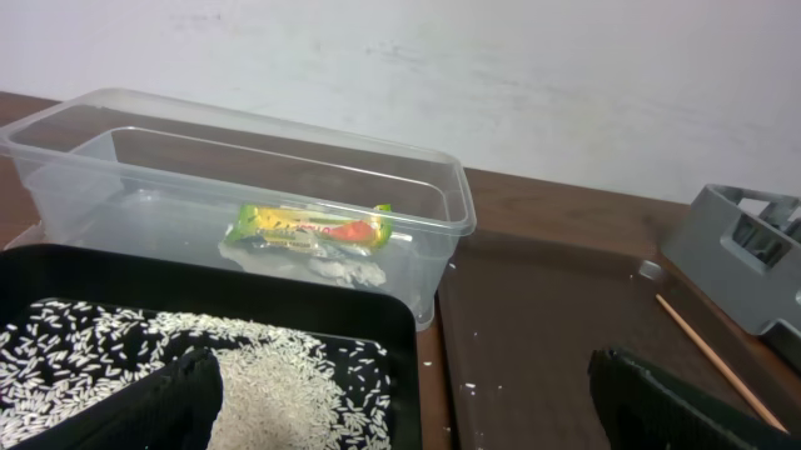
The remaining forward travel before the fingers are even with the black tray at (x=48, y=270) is 158 mm.
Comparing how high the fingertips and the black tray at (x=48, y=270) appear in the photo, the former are lower.
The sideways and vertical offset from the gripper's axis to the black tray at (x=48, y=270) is 238 mm left and 74 mm down.
